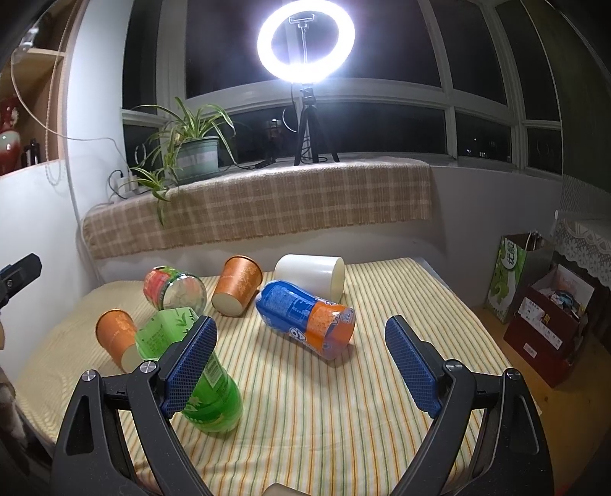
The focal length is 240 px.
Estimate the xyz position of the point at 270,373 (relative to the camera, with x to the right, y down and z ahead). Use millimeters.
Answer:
(-34, 136, 242)

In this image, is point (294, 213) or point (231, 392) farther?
point (294, 213)

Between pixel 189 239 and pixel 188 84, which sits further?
pixel 188 84

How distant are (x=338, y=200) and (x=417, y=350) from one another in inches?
16.08

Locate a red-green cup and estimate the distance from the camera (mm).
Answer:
(173, 289), 296 mm

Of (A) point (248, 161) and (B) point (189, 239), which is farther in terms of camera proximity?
(A) point (248, 161)

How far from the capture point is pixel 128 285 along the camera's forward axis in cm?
45.9

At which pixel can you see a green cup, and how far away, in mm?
(218, 398), 161 mm

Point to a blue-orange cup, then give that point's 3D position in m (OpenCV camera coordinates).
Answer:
(306, 318), at (0.006, 0.070, 0.247)

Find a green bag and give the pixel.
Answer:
(516, 274)

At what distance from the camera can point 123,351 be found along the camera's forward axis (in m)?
0.20

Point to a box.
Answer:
(550, 328)

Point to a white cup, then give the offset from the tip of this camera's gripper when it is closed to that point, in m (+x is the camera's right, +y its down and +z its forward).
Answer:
(309, 272), offset (0.011, -0.010, 0.197)

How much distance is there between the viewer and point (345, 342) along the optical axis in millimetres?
258

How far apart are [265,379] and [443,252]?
51.2cm

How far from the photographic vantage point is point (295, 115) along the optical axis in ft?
3.48

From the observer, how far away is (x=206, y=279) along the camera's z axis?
0.47 metres

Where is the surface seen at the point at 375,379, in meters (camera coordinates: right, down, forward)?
(0.079, 0.135, 0.216)

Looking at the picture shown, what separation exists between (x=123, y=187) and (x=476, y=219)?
1072 millimetres

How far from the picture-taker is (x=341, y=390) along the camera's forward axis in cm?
21.0

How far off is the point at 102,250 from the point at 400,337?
2.371 ft

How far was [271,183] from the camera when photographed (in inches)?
17.48

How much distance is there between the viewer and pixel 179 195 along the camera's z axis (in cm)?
44.7
